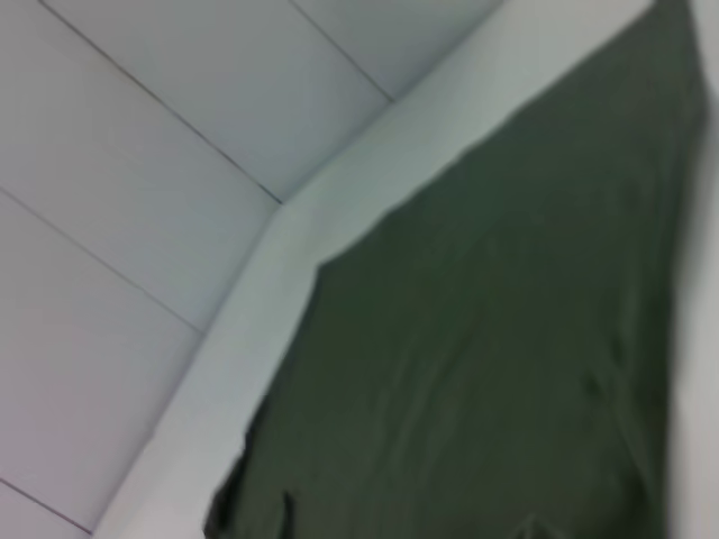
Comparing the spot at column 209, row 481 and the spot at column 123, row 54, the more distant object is the spot at column 123, row 54.
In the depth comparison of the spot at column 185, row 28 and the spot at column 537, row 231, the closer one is the spot at column 537, row 231.
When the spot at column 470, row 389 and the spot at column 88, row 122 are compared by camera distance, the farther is the spot at column 88, row 122.
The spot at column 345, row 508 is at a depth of 47 cm.
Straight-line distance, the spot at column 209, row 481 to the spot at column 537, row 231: 45 cm.
